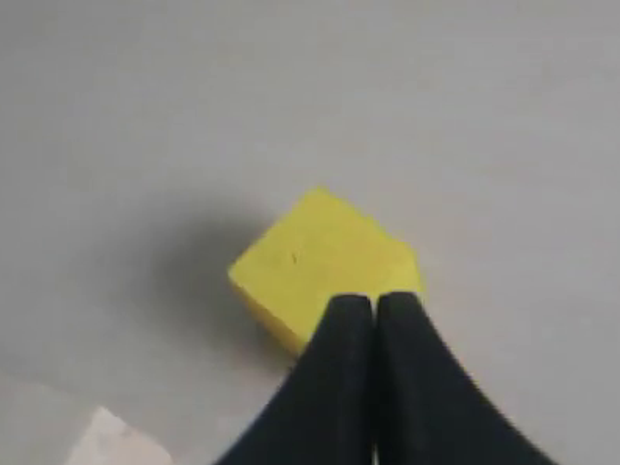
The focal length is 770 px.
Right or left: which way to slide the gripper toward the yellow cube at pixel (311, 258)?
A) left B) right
A
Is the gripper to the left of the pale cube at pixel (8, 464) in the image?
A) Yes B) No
B
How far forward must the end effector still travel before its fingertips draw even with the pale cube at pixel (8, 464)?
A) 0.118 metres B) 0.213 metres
A
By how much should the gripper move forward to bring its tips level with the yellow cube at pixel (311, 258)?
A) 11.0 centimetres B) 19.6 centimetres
B
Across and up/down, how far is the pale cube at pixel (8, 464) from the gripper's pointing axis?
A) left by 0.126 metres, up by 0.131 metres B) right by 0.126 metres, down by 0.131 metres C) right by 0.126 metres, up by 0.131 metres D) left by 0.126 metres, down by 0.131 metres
D
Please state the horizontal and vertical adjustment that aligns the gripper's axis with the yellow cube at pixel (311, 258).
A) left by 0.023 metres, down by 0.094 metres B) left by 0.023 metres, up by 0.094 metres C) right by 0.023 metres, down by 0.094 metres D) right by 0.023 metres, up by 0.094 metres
A
